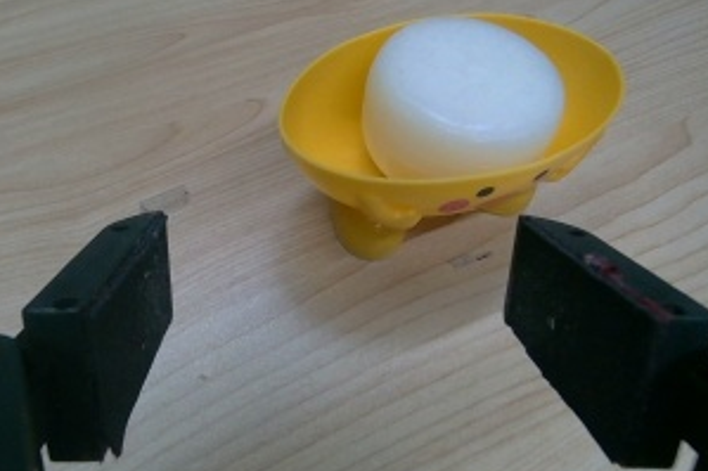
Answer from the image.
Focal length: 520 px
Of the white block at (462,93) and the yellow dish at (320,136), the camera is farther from the yellow dish.
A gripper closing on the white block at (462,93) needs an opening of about 6.4 cm.
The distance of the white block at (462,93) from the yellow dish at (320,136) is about 5.1 cm.
